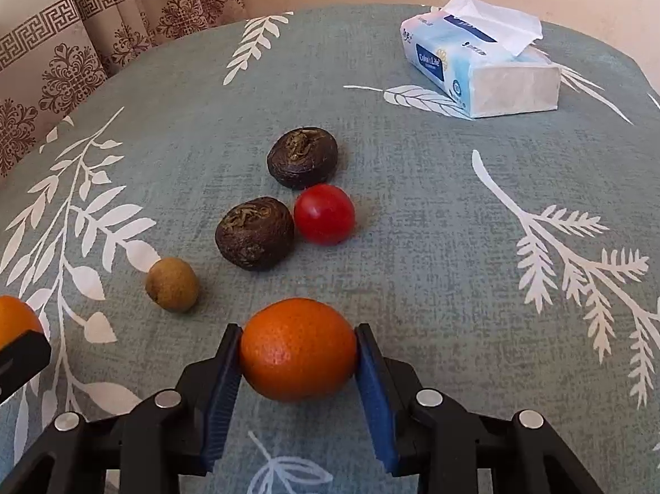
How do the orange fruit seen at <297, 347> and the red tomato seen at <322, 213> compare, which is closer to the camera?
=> orange fruit
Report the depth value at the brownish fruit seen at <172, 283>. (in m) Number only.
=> 0.149
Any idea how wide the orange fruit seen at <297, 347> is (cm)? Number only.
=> 3.7
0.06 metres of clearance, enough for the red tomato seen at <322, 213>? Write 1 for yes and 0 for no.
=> 1
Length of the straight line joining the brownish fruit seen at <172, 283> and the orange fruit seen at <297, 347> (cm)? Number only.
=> 7.6
